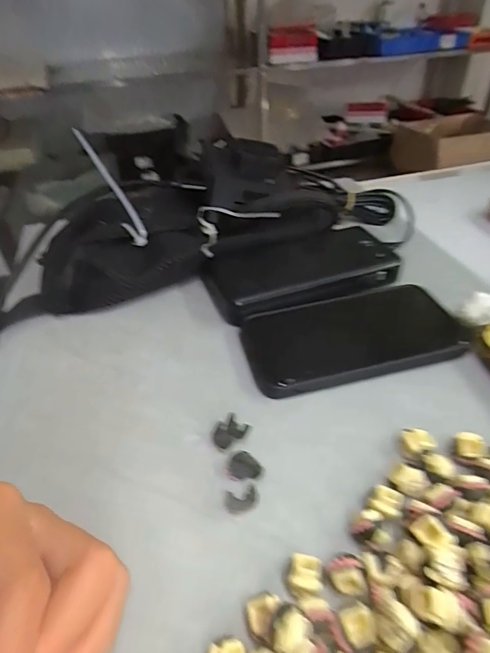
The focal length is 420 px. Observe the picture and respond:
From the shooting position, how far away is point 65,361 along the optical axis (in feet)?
0.983

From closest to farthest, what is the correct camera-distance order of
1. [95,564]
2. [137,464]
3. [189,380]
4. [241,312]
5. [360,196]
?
[95,564]
[137,464]
[189,380]
[241,312]
[360,196]

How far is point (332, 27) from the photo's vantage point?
2.094m

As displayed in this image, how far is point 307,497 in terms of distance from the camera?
0.723ft

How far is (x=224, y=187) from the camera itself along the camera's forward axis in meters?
0.376

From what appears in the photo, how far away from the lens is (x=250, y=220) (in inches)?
14.66

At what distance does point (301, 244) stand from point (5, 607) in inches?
12.29

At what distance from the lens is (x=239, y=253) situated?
35.9cm

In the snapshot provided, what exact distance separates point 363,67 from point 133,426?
2639mm

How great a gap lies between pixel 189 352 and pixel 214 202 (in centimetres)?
15.0

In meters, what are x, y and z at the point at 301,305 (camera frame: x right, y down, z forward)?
(0.044, -0.017, 0.327)

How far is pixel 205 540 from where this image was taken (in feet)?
0.673

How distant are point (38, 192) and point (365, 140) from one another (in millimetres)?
1852

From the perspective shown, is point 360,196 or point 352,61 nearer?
point 360,196

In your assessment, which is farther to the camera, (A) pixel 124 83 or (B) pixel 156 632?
(A) pixel 124 83

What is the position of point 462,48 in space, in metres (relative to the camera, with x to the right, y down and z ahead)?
(1.187, -1.515, 2.282)

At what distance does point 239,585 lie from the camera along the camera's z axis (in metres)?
0.190

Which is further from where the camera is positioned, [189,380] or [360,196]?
[360,196]

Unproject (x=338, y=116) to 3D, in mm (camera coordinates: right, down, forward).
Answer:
(581, -1310, 2620)

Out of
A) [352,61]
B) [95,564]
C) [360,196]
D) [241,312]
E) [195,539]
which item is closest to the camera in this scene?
[95,564]

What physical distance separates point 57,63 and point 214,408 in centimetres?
268.3

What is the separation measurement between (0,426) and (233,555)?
16.5cm

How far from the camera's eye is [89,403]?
274mm
